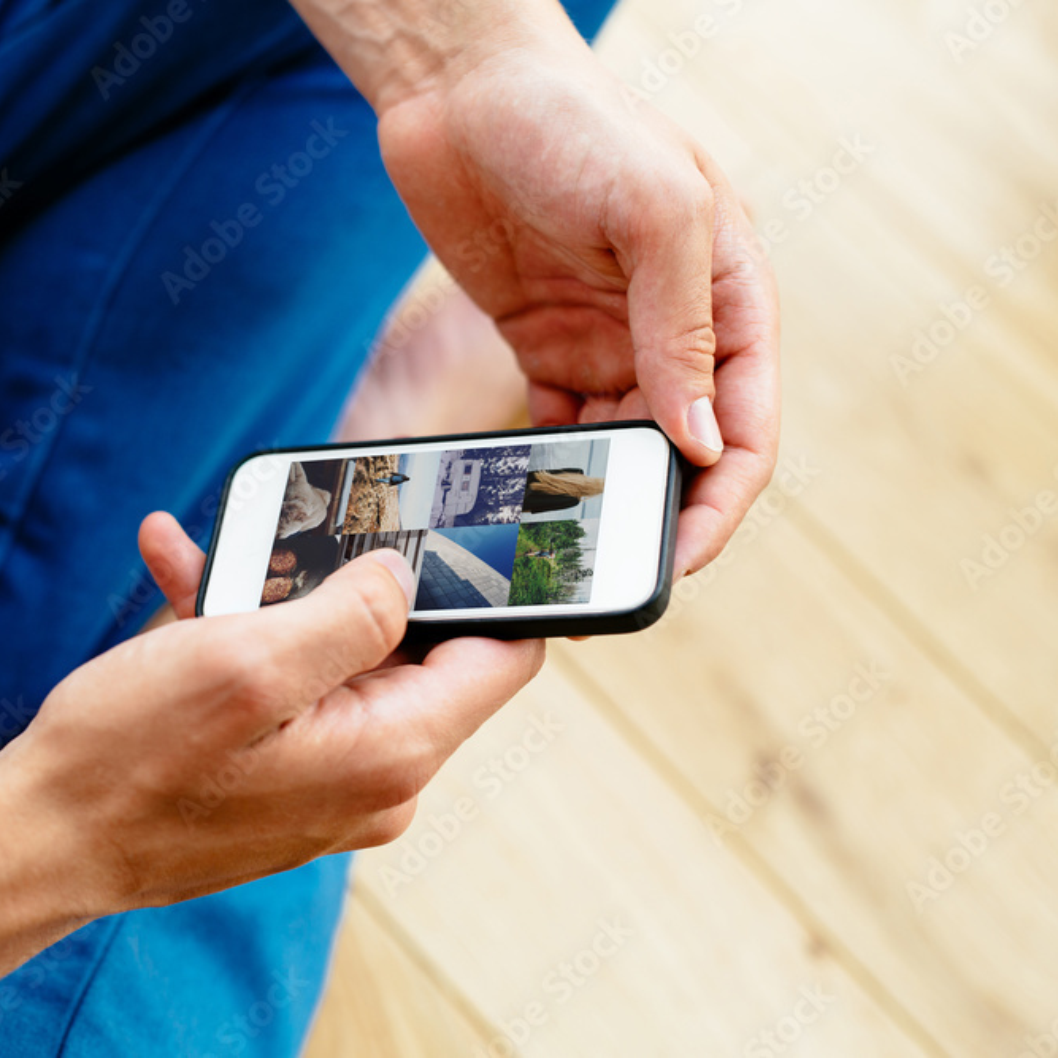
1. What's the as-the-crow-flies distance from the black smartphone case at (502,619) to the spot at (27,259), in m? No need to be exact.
Somewhere around 0.22 m.
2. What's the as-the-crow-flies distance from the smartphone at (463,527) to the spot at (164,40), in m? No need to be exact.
Somewhere around 0.19 m.
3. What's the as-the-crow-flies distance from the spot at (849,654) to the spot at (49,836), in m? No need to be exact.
Somewhere around 0.37 m.
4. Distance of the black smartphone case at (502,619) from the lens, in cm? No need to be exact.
It's roughly 41 cm from the lens.
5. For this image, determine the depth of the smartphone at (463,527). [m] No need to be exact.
Around 0.44 m.
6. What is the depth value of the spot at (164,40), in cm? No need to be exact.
I'd estimate 51 cm.
